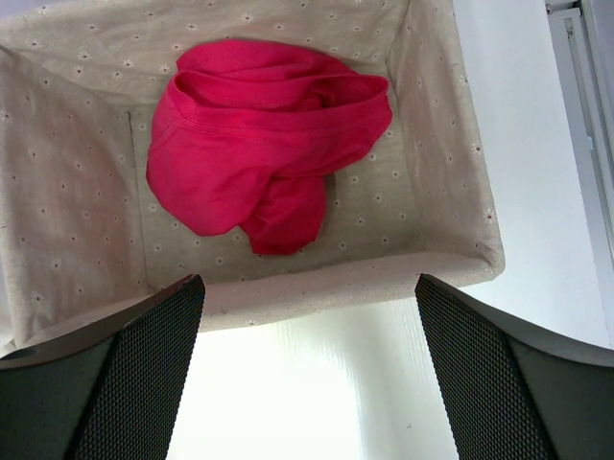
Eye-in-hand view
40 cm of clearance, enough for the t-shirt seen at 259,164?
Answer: yes
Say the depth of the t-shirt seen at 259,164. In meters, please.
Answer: 0.345 m
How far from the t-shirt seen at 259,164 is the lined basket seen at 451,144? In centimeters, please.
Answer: 16.5 cm
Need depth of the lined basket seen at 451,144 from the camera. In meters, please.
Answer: 0.286 m
